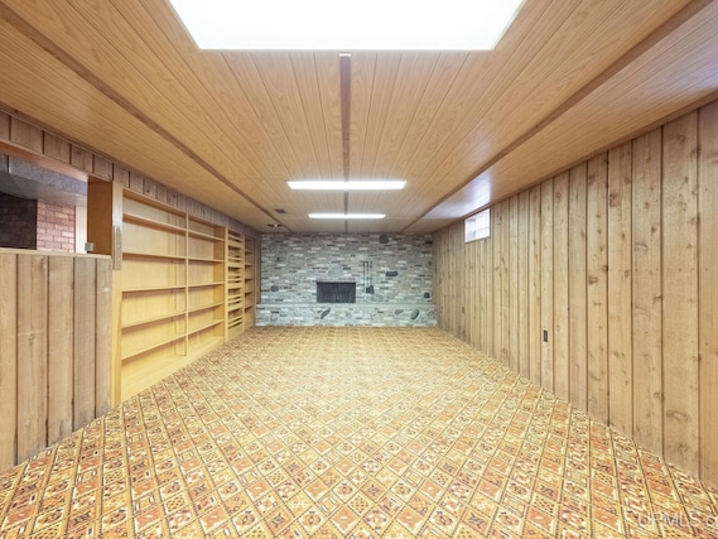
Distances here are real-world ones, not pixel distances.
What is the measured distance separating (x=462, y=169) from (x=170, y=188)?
3.02 metres

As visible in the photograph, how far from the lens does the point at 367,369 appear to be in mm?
3732

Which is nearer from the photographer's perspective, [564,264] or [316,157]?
[316,157]

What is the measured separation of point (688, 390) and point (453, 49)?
2326mm

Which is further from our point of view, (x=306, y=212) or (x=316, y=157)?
(x=306, y=212)

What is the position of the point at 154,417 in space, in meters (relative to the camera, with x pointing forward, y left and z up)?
(2.36, 1.66, -1.19)

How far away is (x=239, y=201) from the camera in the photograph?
3818 millimetres

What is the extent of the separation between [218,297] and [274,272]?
2.12 meters

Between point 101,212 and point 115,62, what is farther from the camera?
point 101,212

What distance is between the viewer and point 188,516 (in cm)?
140

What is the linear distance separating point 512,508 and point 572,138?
2.23 meters

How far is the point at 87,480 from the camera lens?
1.62m

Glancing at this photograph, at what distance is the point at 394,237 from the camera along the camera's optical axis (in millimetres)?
7168

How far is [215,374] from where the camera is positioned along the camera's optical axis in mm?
3419

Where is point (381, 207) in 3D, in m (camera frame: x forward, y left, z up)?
(4.29, -0.30, 0.87)

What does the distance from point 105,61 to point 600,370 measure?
367cm

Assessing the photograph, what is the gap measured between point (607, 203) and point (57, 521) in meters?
3.87

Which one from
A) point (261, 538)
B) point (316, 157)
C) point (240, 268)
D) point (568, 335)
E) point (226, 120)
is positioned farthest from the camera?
point (240, 268)

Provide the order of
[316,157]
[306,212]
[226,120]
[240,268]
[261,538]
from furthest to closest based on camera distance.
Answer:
[240,268]
[306,212]
[316,157]
[226,120]
[261,538]

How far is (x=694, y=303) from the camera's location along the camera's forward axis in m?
1.86

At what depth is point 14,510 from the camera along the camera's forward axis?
139 cm

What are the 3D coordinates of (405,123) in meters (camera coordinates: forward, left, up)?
(1.84, -0.27, 0.88)

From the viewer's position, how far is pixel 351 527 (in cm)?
139
